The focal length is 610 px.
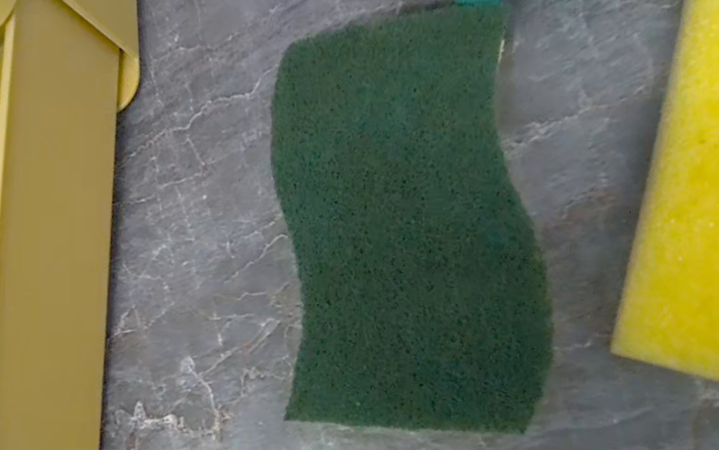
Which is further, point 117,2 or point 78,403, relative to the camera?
point 117,2

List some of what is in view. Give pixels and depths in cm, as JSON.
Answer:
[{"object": "drawer", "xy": [42, 279], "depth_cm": 18.0}]

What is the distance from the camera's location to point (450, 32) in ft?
0.60

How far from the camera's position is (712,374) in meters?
0.16

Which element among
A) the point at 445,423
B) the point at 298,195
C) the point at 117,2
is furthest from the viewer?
the point at 117,2

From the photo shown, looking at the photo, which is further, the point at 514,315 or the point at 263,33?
the point at 263,33

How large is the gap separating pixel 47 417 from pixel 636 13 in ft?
0.69

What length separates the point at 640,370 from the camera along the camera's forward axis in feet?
0.57

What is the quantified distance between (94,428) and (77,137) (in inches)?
3.77

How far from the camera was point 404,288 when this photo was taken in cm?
16.9

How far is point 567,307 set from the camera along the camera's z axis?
7.19 inches

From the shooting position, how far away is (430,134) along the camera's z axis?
0.578 feet

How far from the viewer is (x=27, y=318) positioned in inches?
6.77

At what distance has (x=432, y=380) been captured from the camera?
0.532 feet

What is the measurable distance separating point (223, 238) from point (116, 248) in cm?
4.6

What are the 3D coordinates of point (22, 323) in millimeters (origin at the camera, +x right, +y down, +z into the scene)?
(-103, 28, 170)

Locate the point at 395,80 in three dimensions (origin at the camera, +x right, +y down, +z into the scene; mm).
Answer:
(9, -38, 182)

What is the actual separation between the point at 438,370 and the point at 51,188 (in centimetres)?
13.1
